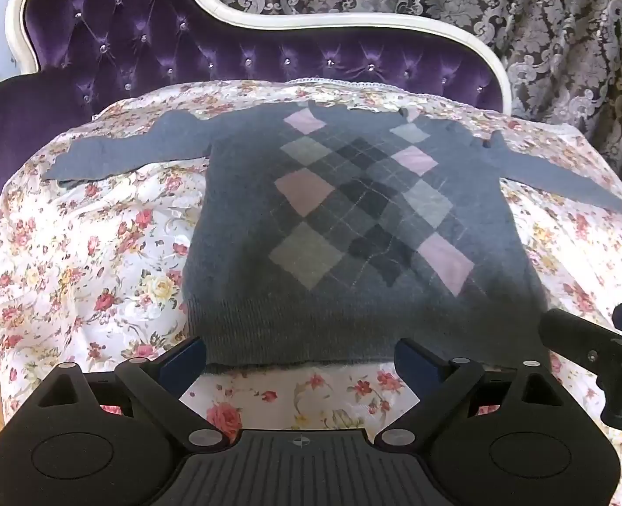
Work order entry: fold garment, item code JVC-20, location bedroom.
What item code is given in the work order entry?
The item code is JVC-20.
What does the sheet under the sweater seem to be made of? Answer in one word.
Fabric
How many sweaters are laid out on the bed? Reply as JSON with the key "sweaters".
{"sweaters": 1}
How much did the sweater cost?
Can't tell from the photo.
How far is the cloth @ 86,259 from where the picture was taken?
About 0.301 meters
